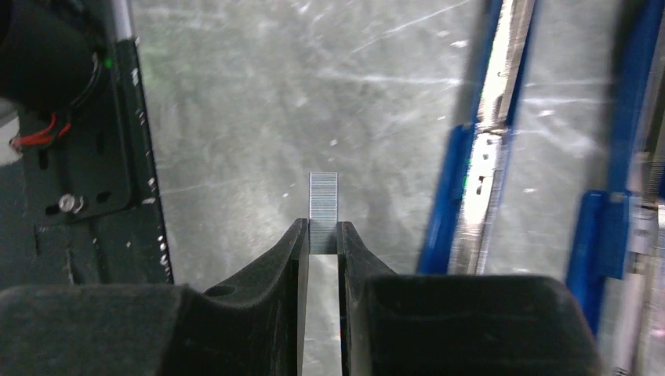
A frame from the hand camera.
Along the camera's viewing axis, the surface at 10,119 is 22.9 centimeters out.
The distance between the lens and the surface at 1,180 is 22.7 centimeters.
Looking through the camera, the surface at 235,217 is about 21.4 centimeters away.
